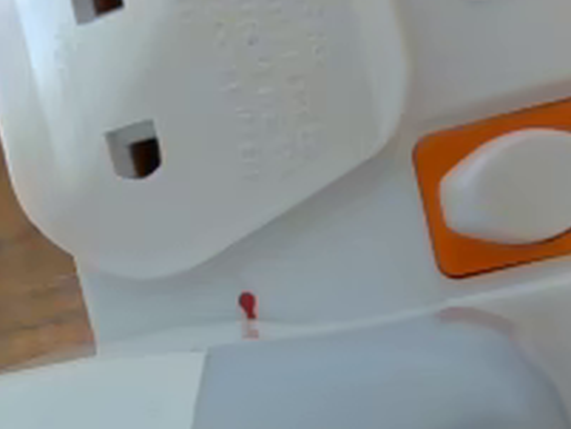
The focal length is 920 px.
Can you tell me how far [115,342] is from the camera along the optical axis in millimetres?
108

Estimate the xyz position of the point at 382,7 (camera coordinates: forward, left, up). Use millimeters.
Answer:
(96, -9, 20)

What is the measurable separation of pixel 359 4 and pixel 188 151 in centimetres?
2.3

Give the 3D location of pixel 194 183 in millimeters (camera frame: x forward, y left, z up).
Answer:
(102, 10, 3)

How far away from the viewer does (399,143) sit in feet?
0.32

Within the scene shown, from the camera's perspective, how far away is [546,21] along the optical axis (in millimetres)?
98

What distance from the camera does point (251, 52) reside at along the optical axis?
0.324 ft

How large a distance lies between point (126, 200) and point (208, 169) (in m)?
0.01

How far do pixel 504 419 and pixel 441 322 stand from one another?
0.42 inches

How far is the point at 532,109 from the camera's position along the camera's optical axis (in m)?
0.10

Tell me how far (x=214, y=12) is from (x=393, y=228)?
0.097 feet

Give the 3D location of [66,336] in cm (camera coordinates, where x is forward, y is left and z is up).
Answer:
(14.0, 3.4, -1.9)

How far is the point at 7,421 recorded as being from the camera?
0.265 ft

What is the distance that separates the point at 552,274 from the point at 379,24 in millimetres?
31

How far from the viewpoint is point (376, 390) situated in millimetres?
74

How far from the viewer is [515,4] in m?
0.10

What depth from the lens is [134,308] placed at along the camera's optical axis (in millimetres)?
107
